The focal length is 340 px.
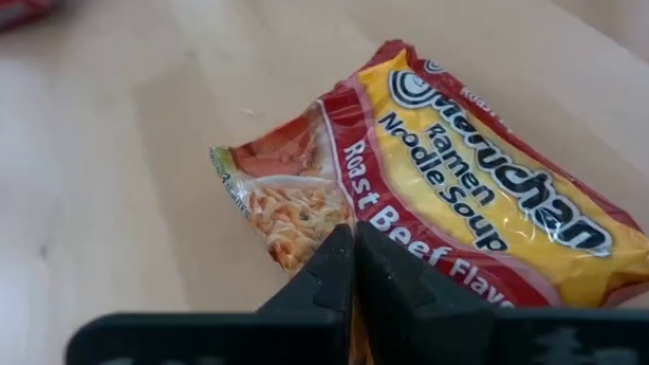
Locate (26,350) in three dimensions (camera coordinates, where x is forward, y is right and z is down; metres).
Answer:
(0.147, -0.128, 0.072)

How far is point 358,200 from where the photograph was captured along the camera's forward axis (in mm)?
117

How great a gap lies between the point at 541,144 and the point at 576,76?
41 mm

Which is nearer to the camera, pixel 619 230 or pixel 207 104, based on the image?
pixel 619 230

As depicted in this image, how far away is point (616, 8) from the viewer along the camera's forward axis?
0.168 meters

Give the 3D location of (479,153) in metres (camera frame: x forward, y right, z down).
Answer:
(0.115, 0.052, -0.010)

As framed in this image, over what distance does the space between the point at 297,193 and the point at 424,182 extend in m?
0.044

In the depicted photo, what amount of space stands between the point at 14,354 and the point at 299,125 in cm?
15.7

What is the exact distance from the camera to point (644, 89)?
0.147 metres

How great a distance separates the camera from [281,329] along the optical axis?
3.4 centimetres

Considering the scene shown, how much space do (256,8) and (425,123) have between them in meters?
0.151

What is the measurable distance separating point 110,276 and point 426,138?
149 mm

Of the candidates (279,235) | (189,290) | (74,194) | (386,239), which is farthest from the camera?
(74,194)

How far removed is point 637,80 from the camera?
14.9cm

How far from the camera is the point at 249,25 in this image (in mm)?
211

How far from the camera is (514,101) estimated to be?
156 mm

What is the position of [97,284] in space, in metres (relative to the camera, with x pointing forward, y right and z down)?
(0.154, -0.103, 0.046)

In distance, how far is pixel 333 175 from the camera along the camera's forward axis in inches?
4.91

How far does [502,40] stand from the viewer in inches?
6.76

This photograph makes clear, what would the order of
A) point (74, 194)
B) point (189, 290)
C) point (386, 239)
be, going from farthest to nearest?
point (74, 194) > point (189, 290) > point (386, 239)

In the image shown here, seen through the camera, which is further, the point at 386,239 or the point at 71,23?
the point at 71,23

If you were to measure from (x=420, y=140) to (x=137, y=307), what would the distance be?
13.5 centimetres
